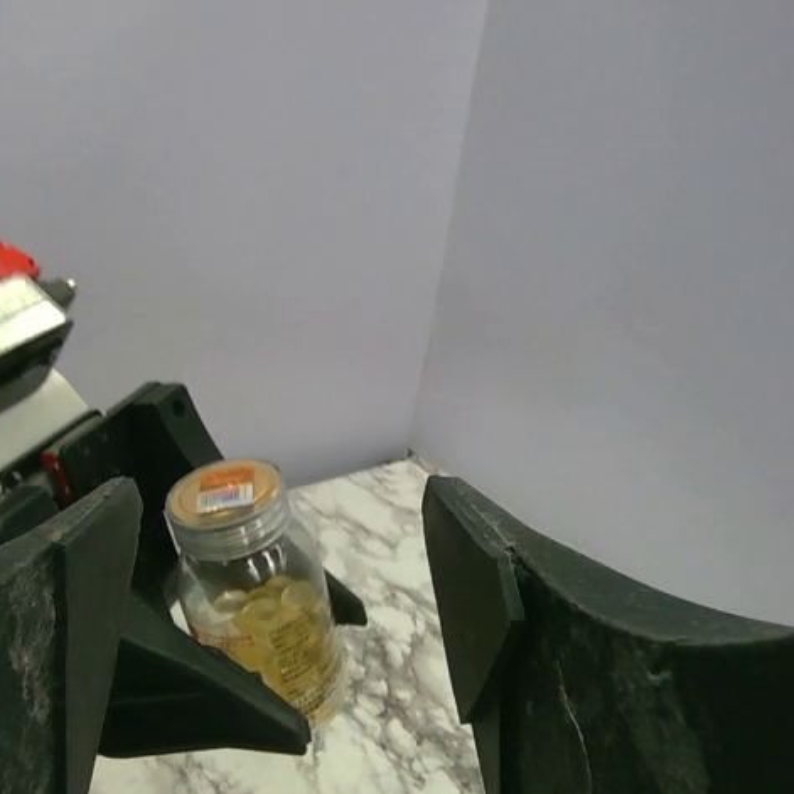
Q1. Gripper aimed at the gold lid at (219,493), within 4 cm? Write 1 for yes and 0 for no.
A1. 0

Q2. Approach-axis distance from fingertips to the gold lid at (219,493), please. Answer in cm.
A2. around 3.5 cm

Q3. For the bottle at (253,599), what's the left/right correction for the gripper in cm?
A3. left: 1.1 cm

Q4. What depth does the camera see the bottle at (253,599) at in cm?
A4. around 20.7 cm

